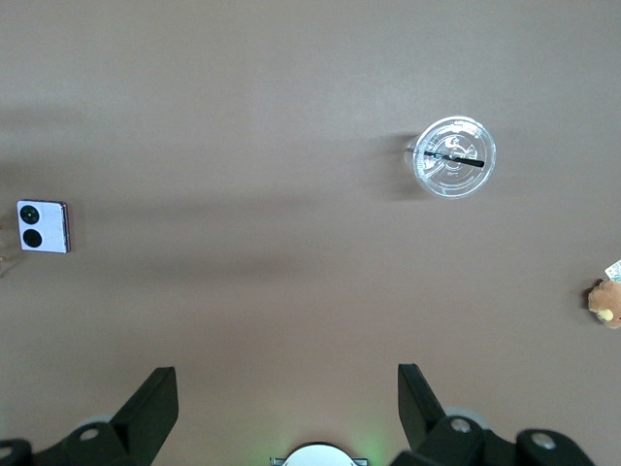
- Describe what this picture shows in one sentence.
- Black gripper fingers reach in from the bottom over a plain greyish-beige surface holding a phone with two large camera lenses, a clear round container with a dark stick-like item, and a small brown plush-looking object at the right edge.
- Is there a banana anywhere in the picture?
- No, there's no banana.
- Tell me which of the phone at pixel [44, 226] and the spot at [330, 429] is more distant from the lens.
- the spot at [330, 429]
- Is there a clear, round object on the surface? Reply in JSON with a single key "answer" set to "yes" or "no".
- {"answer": "yes"}
